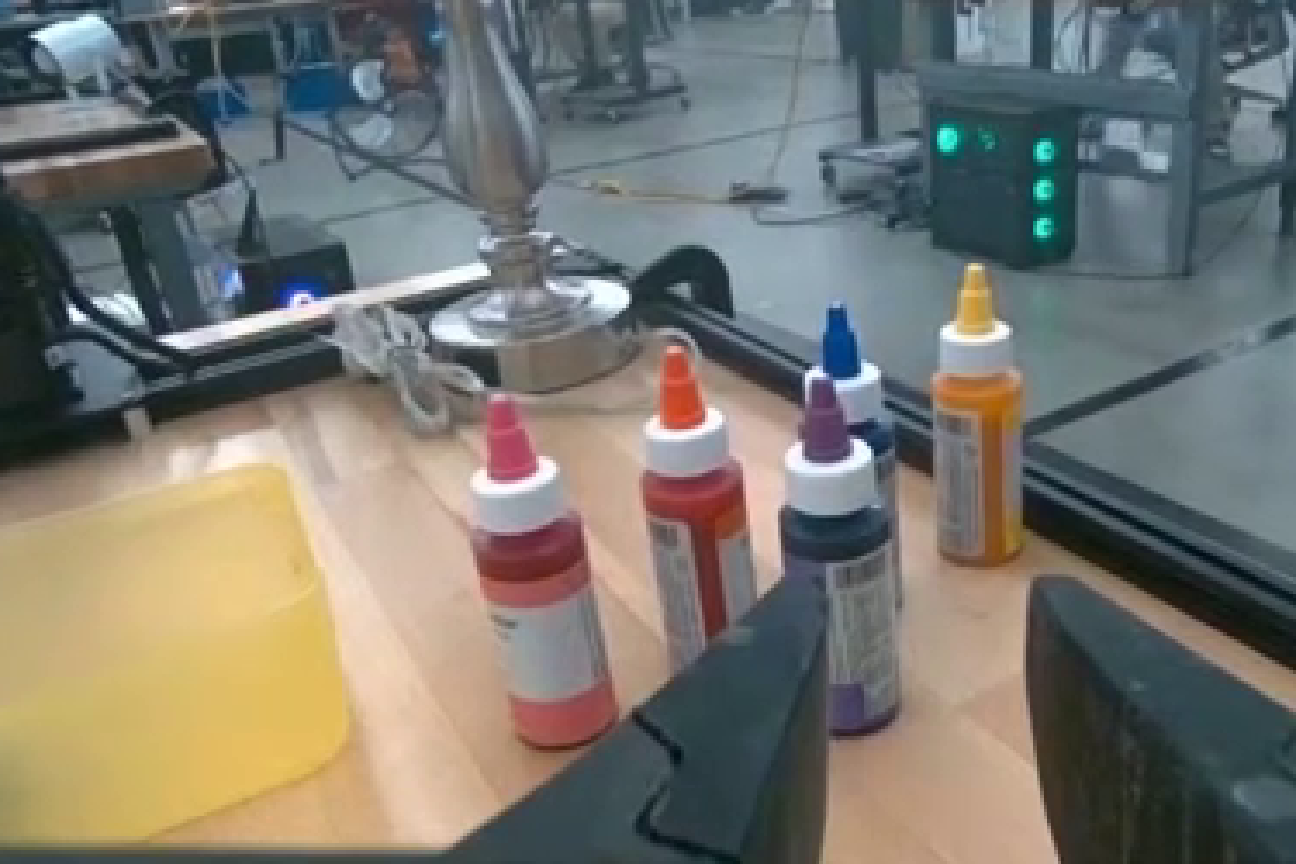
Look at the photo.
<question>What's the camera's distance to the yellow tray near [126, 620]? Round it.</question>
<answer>The camera is 43 centimetres from the yellow tray near [126, 620].</answer>
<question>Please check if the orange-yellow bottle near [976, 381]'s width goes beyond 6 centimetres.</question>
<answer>no</answer>
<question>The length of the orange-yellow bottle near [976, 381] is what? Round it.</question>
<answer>around 12 centimetres</answer>
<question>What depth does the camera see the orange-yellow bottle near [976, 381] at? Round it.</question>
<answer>43 centimetres, roughly.</answer>
